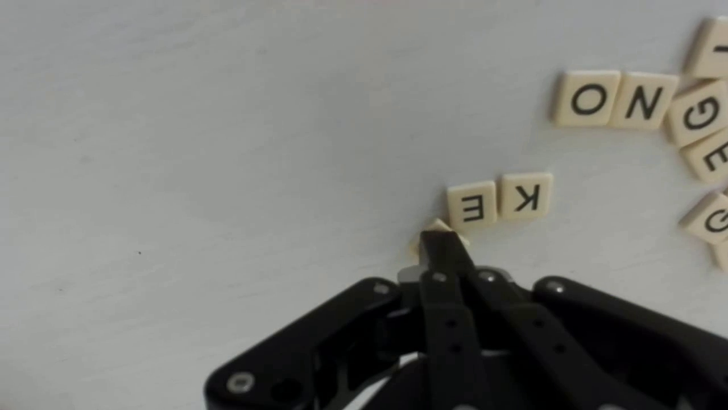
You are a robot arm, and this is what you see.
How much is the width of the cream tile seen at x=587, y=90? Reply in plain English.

The physical width of the cream tile seen at x=587, y=90 comes out to 2.0 cm.

